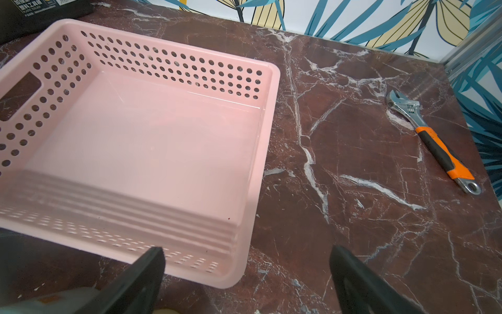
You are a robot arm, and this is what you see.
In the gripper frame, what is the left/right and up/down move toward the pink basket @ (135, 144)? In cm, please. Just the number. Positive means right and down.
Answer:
(-17.7, 2.2)
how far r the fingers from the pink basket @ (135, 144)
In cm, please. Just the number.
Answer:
26.0
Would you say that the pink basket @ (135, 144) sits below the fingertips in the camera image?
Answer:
no
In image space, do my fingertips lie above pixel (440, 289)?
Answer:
yes
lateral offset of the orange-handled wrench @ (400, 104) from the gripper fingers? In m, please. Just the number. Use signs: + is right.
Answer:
0.289
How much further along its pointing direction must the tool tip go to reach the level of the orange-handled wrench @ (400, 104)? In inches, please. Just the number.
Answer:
11.0
